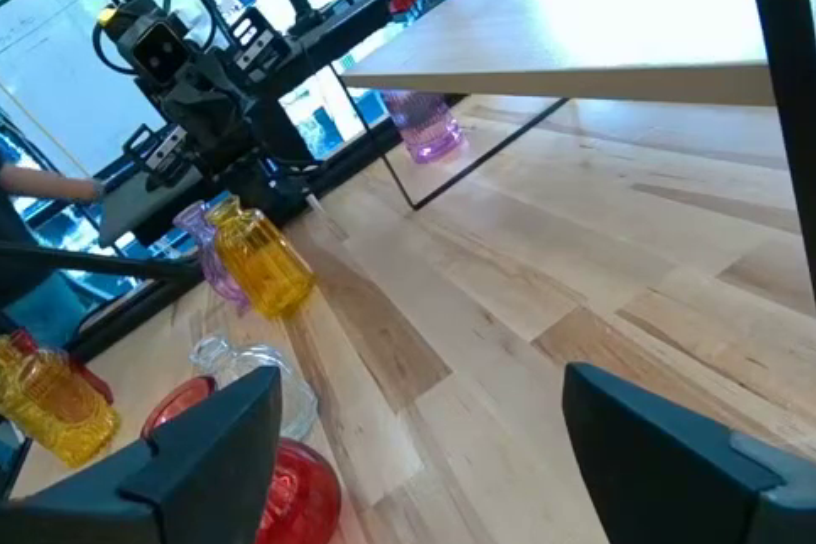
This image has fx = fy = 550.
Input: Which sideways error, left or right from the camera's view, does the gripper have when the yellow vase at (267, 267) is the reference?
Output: right
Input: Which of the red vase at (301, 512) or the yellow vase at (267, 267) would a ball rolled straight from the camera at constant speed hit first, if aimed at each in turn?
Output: the red vase
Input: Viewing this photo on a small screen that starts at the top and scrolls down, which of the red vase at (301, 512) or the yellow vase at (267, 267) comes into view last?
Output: the red vase
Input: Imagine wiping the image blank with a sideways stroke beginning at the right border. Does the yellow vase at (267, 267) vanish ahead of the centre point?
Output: no
